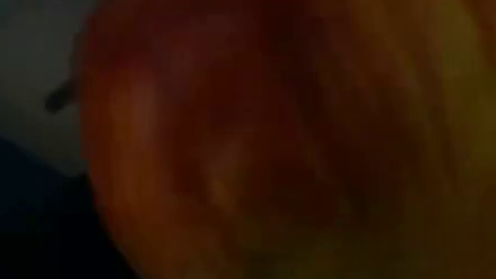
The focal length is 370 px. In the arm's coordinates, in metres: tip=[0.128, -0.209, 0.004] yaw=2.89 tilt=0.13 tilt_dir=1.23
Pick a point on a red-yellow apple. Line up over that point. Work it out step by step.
Red-yellow apple: pixel (318, 103)
Where the gripper would land: (292, 120)
Error right in the image ≈ -0.001 m
Error up in the image ≈ 0.042 m
Image right, in the arm's axes = (cos(yaw), sin(yaw)) = (cos(2.89), sin(2.89)) = (-0.969, 0.249)
Image up, in the arm's axes = (-sin(yaw), cos(yaw)) = (-0.249, -0.969)
Move = error right × image right + error up × image up = -0.001 × (-0.969, 0.249) + 0.042 × (-0.249, -0.969) = (-0.009, -0.041) m
Goal = tip + move = (0.128, -0.209) + (-0.009, -0.041) = (0.119, -0.250) m
Distance to move = √((-0.009)² + (-0.041)²) = 0.042 m
Lined up already (within 0.02 m)? 0.042 ≥ 0.02, so no
